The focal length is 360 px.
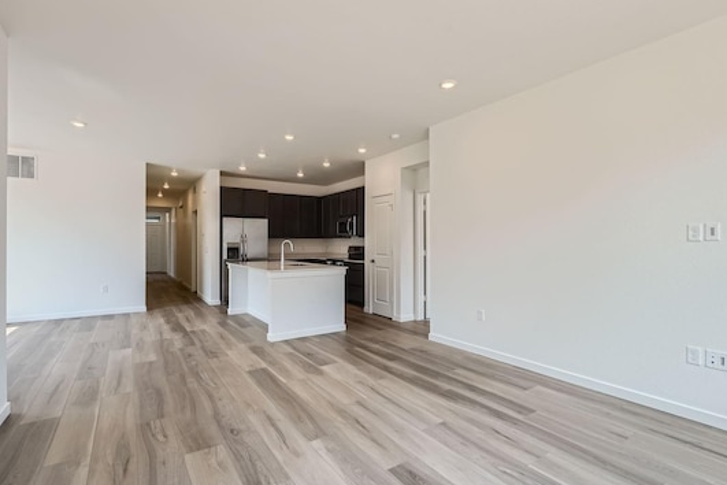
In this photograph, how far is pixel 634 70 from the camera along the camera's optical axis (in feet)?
8.79

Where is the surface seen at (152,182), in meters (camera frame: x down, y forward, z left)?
(-1.43, 8.81, 5.03)

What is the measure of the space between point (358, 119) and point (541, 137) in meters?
2.00

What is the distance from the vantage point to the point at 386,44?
2627 mm

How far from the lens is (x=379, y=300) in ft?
20.1

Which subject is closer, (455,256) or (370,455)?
(370,455)

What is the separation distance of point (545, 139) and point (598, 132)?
0.45 m

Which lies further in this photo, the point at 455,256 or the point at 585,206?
the point at 455,256

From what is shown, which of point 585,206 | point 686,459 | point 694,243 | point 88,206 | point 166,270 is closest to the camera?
point 686,459

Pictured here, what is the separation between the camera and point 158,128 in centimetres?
462

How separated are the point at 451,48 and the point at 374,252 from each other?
388cm

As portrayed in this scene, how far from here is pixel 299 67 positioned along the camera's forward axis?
299 centimetres

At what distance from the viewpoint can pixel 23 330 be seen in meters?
5.08

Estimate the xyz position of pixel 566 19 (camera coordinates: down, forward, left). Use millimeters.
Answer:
(-1447, 2317, -1321)

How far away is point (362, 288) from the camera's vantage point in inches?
276

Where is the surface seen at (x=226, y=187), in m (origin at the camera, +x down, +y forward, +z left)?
(-1.12, 7.39, 2.75)

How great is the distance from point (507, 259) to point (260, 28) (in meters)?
2.90

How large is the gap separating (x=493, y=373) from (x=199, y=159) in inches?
224

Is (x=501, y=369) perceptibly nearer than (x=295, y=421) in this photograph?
No

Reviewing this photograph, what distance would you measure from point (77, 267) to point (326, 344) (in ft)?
15.3

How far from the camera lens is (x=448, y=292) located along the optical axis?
4.27 meters

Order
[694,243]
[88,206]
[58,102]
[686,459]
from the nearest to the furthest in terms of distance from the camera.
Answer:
1. [686,459]
2. [694,243]
3. [58,102]
4. [88,206]

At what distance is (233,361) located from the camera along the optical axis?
378 cm
